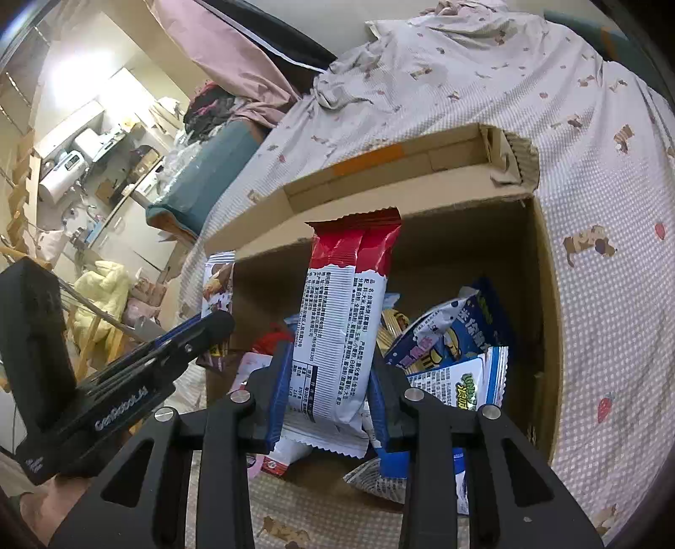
farther target (the surface at x=384, y=424, the surface at x=323, y=316): The surface at x=323, y=316
the surface at x=302, y=363 depth value: 10.3 cm
nearer the camera, the surface at x=209, y=279 or the surface at x=121, y=264: The surface at x=209, y=279
depth to the surface at x=284, y=403: 8.8 cm
lens-to-surface at x=347, y=259 distance: 10.4 cm
the surface at x=384, y=424 distance from the surface at x=347, y=259: 6.3 cm
